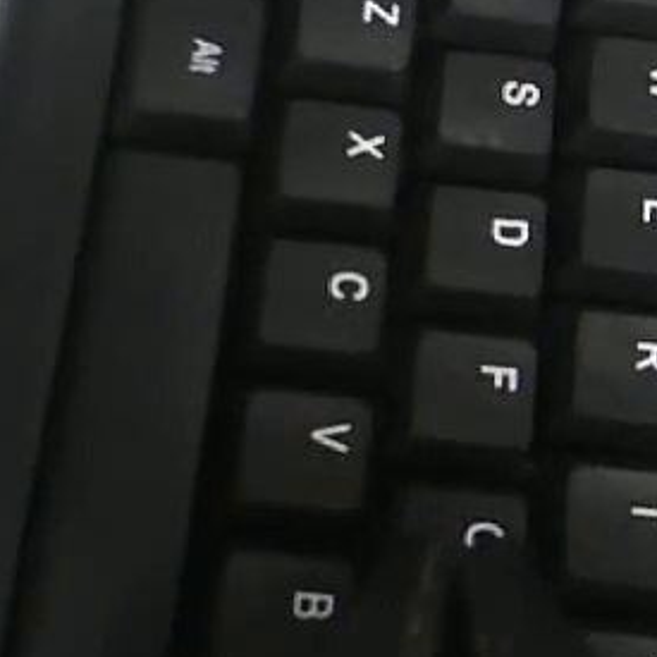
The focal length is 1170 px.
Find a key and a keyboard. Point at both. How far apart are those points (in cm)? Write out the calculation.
Key: at (194, 39), depth ≈ 14.9 cm
Keyboard: at (572, 194), depth ≈ 14.8 cm
Gap across the image ≈ 5.1 cm
Depth gap = 14.9 − 14.8 = 0.1 cm
Distance = √(gap across the image² + depth gap²) = √(5.1² + 0.1²) = 5.1 cm
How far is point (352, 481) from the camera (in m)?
0.134
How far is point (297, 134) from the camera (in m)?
0.146
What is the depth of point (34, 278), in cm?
14.1
